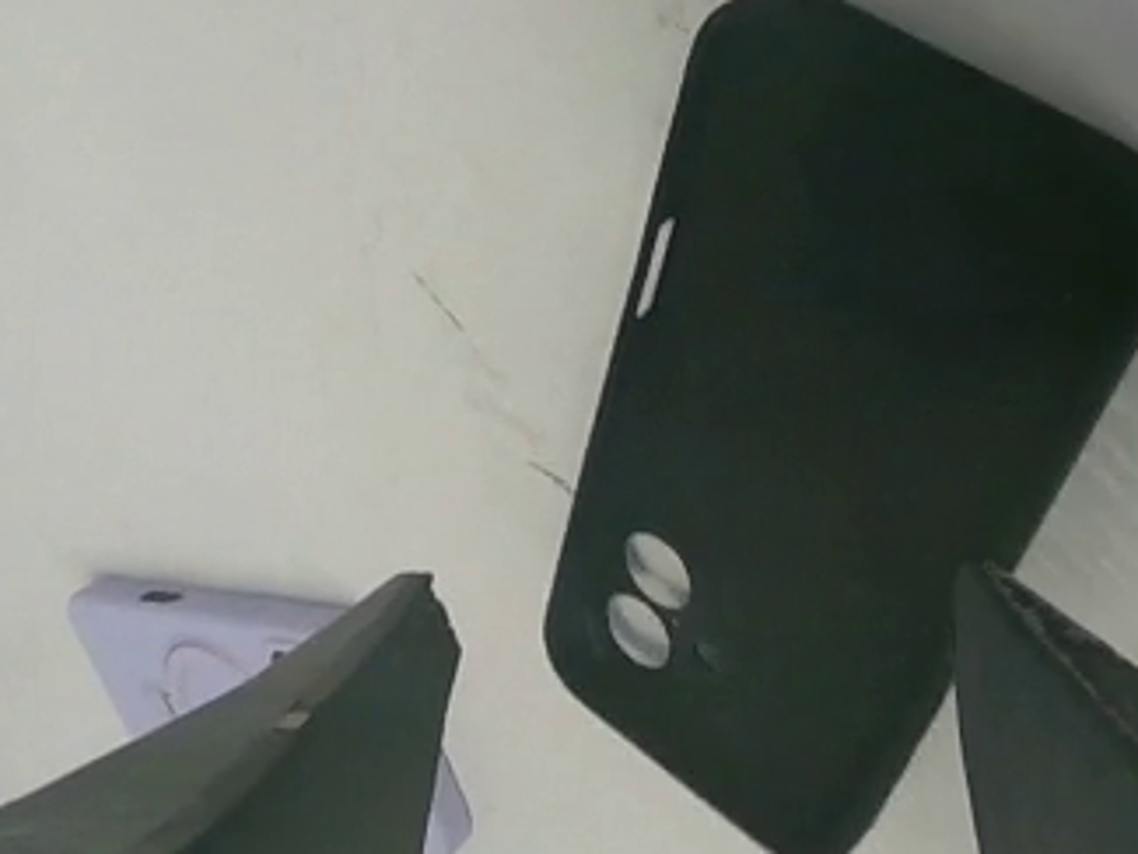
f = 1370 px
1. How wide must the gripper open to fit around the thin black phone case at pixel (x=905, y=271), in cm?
Best guess: 7.7 cm.
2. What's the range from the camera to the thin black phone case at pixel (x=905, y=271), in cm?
That's 19.7 cm.
